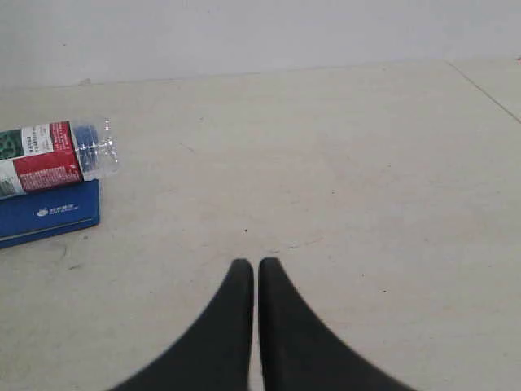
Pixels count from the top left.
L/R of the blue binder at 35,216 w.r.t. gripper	Left
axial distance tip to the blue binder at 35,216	9.4 in
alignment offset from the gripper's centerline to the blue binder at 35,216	Left: 8.0 in and down: 3.6 in
